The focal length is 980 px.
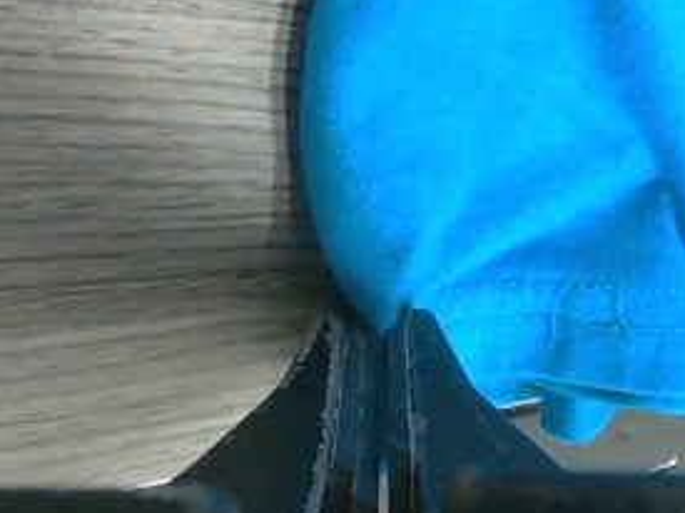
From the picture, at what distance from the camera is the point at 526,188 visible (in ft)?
0.51

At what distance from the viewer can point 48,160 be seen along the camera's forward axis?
0.11 metres

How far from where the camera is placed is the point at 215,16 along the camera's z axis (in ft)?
0.37

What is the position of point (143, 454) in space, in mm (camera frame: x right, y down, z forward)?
(-28, 28, 142)

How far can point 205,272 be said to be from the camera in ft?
0.43

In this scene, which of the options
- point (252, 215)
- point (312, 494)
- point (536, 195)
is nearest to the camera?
point (312, 494)

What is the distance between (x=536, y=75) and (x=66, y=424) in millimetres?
83

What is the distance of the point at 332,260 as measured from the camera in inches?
5.47

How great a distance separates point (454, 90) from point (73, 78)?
0.06m

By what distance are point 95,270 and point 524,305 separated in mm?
78

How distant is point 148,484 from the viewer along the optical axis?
0.15 m

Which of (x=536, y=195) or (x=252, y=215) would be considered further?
(x=536, y=195)

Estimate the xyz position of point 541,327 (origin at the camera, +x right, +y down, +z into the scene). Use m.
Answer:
(0.035, 0.012, 0.173)

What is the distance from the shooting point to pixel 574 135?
0.513ft

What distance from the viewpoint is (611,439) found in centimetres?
22.8

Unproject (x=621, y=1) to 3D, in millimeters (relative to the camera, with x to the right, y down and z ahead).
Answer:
(42, -39, 145)

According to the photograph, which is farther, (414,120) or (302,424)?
(414,120)

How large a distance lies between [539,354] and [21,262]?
9.5cm

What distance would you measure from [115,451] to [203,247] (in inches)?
1.29

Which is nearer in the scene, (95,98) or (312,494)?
(312,494)

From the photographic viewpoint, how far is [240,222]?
0.425 ft

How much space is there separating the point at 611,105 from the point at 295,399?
83 mm

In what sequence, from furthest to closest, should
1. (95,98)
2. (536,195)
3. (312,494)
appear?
(536,195) > (95,98) > (312,494)
